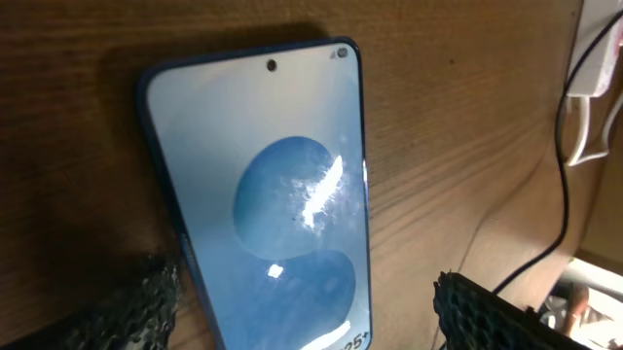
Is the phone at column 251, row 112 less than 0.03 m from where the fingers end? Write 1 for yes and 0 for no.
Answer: 0
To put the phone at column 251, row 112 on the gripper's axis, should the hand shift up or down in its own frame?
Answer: up
